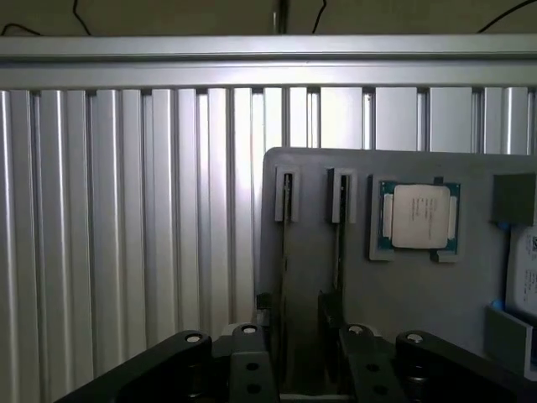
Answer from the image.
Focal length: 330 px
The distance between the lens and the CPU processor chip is twenty-two centimetres.
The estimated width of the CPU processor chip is five centimetres.
